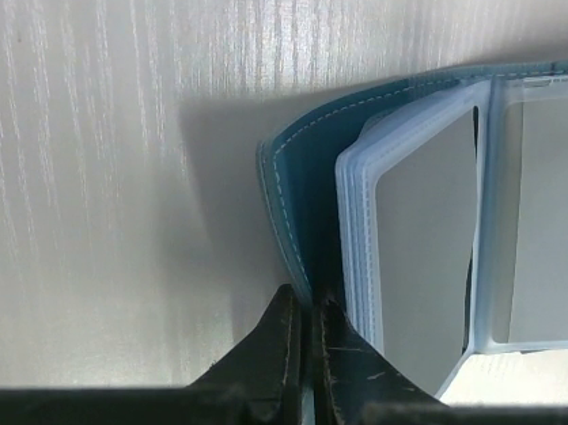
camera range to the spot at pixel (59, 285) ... 12.7 centimetres
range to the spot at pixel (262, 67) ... 12.7 centimetres
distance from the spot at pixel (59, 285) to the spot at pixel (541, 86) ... 13.0 centimetres
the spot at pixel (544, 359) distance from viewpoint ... 22.1 centimetres
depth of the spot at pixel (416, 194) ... 12.0 centimetres
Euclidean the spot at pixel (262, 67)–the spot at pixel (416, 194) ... 4.7 centimetres
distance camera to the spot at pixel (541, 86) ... 13.5 centimetres
